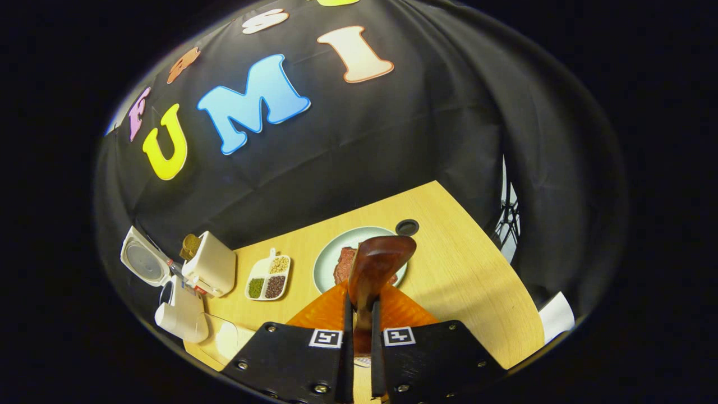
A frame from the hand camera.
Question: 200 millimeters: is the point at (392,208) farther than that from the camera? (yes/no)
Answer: Yes.

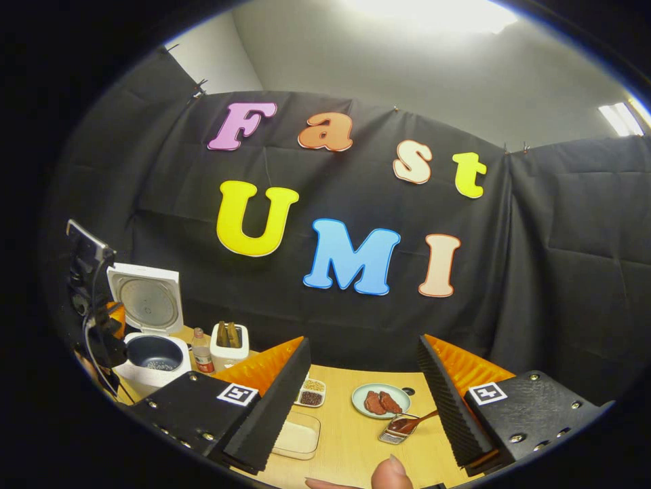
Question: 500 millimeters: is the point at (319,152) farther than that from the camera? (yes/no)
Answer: Yes.

